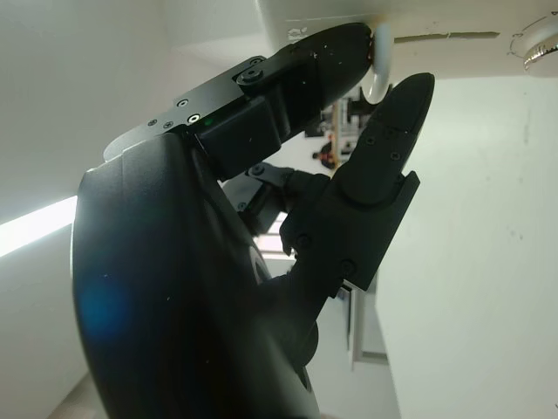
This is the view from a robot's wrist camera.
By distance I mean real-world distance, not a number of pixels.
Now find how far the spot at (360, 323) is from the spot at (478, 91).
1561 millimeters
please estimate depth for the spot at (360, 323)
1532 millimeters
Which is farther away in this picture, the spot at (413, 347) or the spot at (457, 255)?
the spot at (413, 347)
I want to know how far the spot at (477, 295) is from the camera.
258 millimeters
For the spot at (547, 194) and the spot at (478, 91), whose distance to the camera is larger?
the spot at (478, 91)
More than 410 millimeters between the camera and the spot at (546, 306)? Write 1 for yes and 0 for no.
0
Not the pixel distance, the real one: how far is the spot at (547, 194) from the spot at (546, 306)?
76 millimeters
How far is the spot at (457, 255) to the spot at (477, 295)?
52 millimeters
